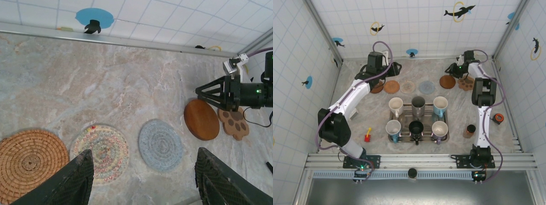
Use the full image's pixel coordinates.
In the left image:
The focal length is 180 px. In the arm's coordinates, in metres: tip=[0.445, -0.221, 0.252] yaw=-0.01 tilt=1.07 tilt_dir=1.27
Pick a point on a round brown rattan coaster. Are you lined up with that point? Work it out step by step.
Round brown rattan coaster: pixel (27, 162)
Where the gripper would land if lowered straight down: (76, 184)
Error right in the picture ≈ -0.077 m
Error up in the picture ≈ 0.029 m
Picture right, in the arm's axes = (cos(yaw), sin(yaw)) = (cos(-0.01), sin(-0.01)) = (1.000, -0.010)
Picture up, in the arm's axes = (-sin(yaw), cos(yaw)) = (0.010, 1.000)
Move = error right · picture right + error up · picture up = -0.077 · (1.000, -0.010) + 0.029 · (0.010, 1.000) = (-0.077, 0.030) m
New position = tip + move = (0.445, -0.221) + (-0.077, 0.030) = (0.368, -0.191) m
Length of the move = √((-0.077)² + 0.030²) = 0.083 m
Lined up (within 0.02 m)? 0.083 ≥ 0.02, so no
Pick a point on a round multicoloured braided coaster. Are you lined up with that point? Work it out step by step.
Round multicoloured braided coaster: pixel (100, 148)
Where the gripper would land if lowered straight down: (76, 184)
Error right in the picture ≈ 0.031 m
Error up in the picture ≈ 0.060 m
Picture right, in the arm's axes = (cos(yaw), sin(yaw)) = (cos(-0.01), sin(-0.01)) = (1.000, -0.010)
Picture up, in the arm's axes = (-sin(yaw), cos(yaw)) = (0.010, 1.000)
Move = error right · picture right + error up · picture up = 0.031 · (1.000, -0.010) + 0.060 · (0.010, 1.000) = (0.032, 0.060) m
New position = tip + move = (0.445, -0.221) + (0.032, 0.060) = (0.477, -0.161) m
Length of the move = √(0.032² + 0.060²) = 0.068 m
Lined up (within 0.02 m)? 0.068 ≥ 0.02, so no
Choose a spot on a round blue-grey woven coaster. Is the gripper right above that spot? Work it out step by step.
Round blue-grey woven coaster: pixel (160, 144)
Where the gripper would land if lowered straight down: (76, 184)
Error right in the picture ≈ 0.157 m
Error up in the picture ≈ 0.081 m
Picture right, in the arm's axes = (cos(yaw), sin(yaw)) = (cos(-0.01), sin(-0.01)) = (1.000, -0.010)
Picture up, in the arm's axes = (-sin(yaw), cos(yaw)) = (0.010, 1.000)
Move = error right · picture right + error up · picture up = 0.157 · (1.000, -0.010) + 0.081 · (0.010, 1.000) = (0.158, 0.079) m
New position = tip + move = (0.445, -0.221) + (0.158, 0.079) = (0.603, -0.142) m
Length of the move = √(0.158² + 0.079²) = 0.177 m
Lined up (within 0.02 m)? 0.177 ≥ 0.02, so no
